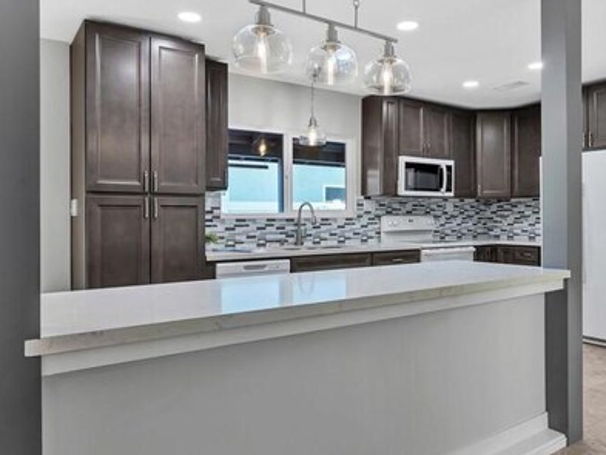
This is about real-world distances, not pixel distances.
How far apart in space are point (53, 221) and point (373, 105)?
3.03 meters

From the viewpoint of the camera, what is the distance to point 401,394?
198 centimetres

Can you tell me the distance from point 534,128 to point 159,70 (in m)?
3.97

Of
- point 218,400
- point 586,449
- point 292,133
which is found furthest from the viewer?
point 292,133

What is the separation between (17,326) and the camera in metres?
1.28

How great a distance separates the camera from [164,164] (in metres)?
3.44

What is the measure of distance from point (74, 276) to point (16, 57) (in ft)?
8.29

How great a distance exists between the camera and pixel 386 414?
194cm

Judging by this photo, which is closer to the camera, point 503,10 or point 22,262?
point 22,262

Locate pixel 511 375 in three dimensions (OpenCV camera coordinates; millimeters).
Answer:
(1000, 709, 2362)

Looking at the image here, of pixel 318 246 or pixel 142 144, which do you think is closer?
pixel 142 144

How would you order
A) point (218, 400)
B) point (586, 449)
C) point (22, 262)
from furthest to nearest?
point (586, 449), point (218, 400), point (22, 262)

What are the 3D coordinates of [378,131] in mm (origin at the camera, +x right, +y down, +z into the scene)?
(759, -950, 4968)

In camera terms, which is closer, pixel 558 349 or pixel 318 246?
pixel 558 349

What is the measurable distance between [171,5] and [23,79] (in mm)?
1910

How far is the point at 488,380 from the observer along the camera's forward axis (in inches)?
89.3

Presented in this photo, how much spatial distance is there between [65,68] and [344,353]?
2915 millimetres

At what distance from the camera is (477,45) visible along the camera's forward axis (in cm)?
357

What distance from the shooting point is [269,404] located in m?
1.67

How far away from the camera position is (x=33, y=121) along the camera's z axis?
1293 millimetres

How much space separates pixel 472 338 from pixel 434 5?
1925 millimetres

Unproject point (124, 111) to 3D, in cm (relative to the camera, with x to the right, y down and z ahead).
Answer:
(-112, -74, 331)

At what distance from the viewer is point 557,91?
247 centimetres
